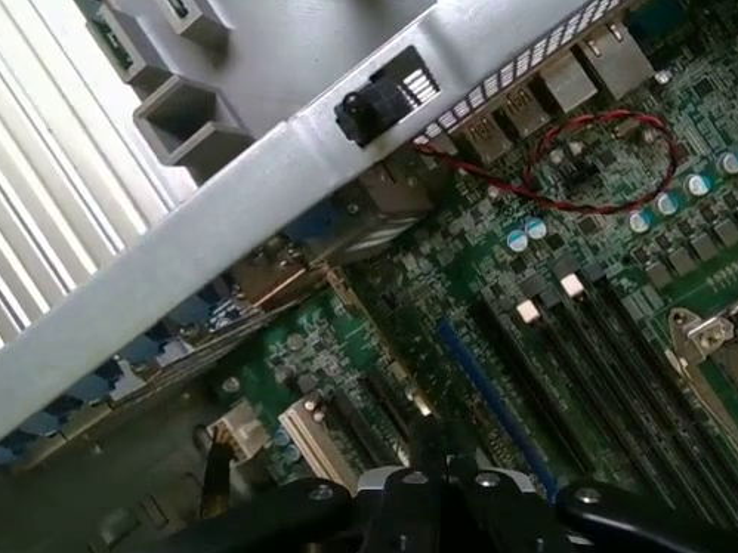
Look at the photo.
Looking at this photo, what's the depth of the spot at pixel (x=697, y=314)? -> About 24 cm.
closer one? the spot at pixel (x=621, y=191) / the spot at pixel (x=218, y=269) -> The spot at pixel (x=218, y=269).
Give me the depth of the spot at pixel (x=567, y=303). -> About 25 cm.
